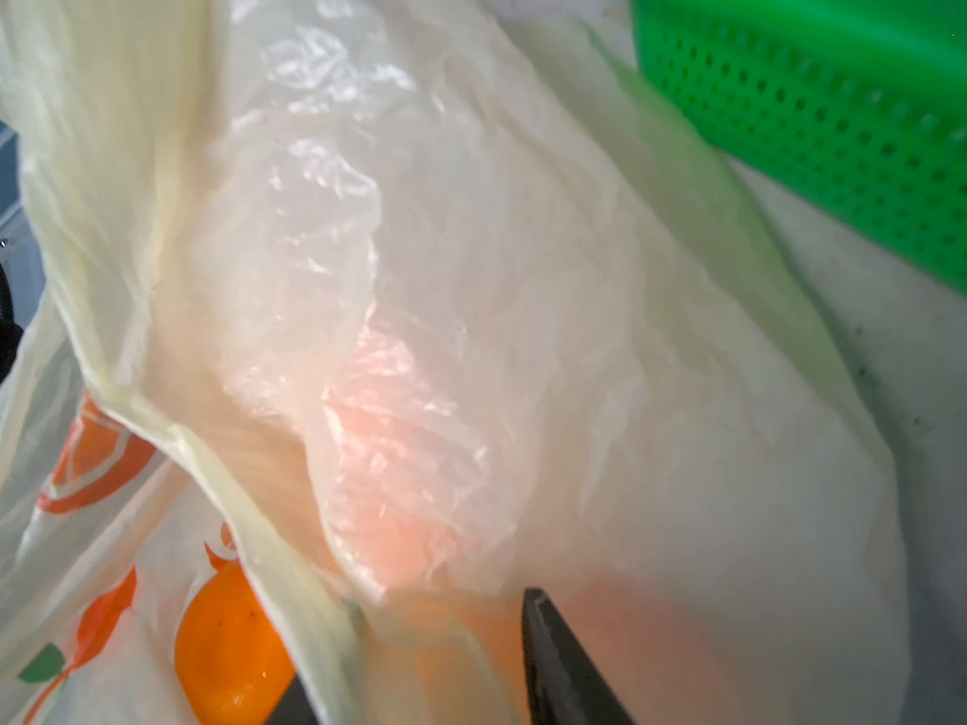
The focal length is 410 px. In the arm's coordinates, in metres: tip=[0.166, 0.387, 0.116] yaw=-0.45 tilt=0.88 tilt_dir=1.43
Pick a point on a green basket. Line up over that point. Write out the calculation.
Green basket: at (856, 96)
Going straight down, the gripper lands at: (507, 579)
Gap right in the picture ≈ 0.126 m
Gap up in the picture ≈ 0.132 m
Picture right, in the arm's axes = (cos(yaw), sin(yaw)) = (cos(-0.45), sin(-0.45)) = (0.900, -0.435)
Picture up, in the arm's axes = (-sin(yaw), cos(yaw)) = (0.435, 0.900)
Move = gap right × picture right + gap up × picture up = 0.126 × (0.900, -0.435) + 0.132 × (0.435, 0.900) = (0.171, 0.064) m
Goal = tip + move = (0.166, 0.387) + (0.171, 0.064) = (0.337, 0.451) m
Length of the move = √(0.171² + 0.064²) = 0.183 m
Lined up to begin with (within 0.02 m)? 0.183 ≥ 0.02, so no
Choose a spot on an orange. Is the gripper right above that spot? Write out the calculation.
Orange: at (231, 660)
Going straight down, the gripper lands at: (507, 579)
Gap right in the picture ≈ -0.086 m
Gap up in the picture ≈ -0.020 m
Picture right, in the arm's axes = (cos(yaw), sin(yaw)) = (cos(-0.45), sin(-0.45)) = (0.900, -0.435)
Picture up, in the arm's axes = (-sin(yaw), cos(yaw)) = (0.435, 0.900)
Move = gap right × picture right + gap up × picture up = -0.086 × (0.900, -0.435) + (-0.020) × (0.435, 0.900) = (-0.086, 0.019) m
Goal = tip + move = (0.166, 0.387) + (-0.086, 0.019) = (0.080, 0.406) m
Length of the move = √((-0.086)² + 0.019²) = 0.088 m
Lined up (within 0.02 m)? 0.088 ≥ 0.02, so no
